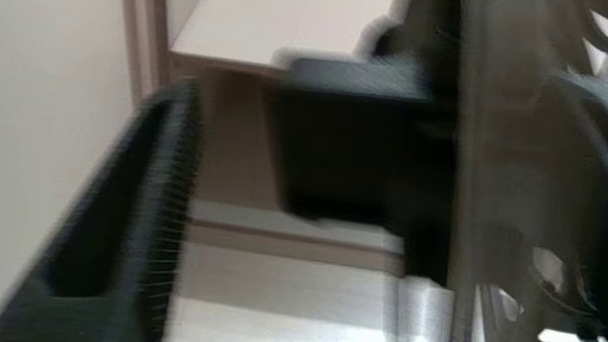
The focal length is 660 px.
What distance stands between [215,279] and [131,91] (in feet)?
1.37

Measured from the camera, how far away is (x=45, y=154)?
0.65 meters

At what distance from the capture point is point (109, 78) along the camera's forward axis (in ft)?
2.71

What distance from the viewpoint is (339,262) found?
1242 mm

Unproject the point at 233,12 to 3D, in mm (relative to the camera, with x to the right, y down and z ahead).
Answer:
(-120, -271, 1110)

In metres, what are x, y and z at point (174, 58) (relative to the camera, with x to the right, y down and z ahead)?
(-0.199, -0.176, 1.013)

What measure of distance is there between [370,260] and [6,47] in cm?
82.6

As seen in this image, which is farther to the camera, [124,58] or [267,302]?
[267,302]

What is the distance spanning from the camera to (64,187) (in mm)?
709

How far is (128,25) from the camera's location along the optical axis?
2.883 ft

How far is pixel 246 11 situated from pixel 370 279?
0.53 m

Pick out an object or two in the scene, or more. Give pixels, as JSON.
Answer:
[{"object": "edge-on sign", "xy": [491, 50]}]

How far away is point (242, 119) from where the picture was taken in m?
1.43

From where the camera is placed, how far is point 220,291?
1.18 meters

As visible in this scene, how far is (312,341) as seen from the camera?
112.6 centimetres

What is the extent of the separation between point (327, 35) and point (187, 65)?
24.1cm
